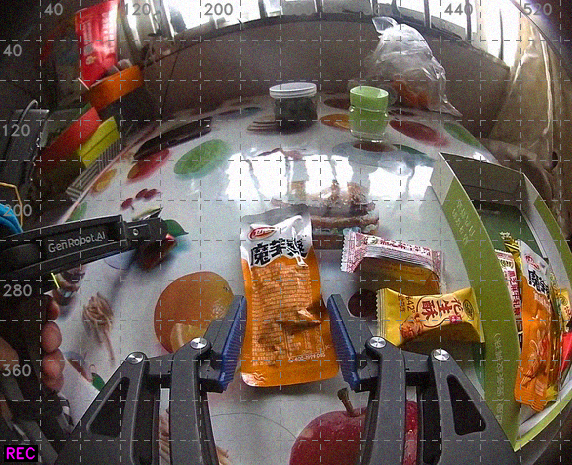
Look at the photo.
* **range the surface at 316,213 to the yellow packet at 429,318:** 11.5cm.
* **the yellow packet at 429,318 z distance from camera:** 9.2cm.
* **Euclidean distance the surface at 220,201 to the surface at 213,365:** 15.9cm.
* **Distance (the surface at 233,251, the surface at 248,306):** 5.1cm.
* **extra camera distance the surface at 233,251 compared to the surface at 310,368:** 6.0cm.
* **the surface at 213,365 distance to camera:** 6.9cm.
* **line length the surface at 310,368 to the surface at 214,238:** 12.2cm.
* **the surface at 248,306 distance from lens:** 12.5cm.
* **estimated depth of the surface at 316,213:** 17.4cm.
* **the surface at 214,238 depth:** 17.2cm.
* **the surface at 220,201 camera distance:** 20.0cm.
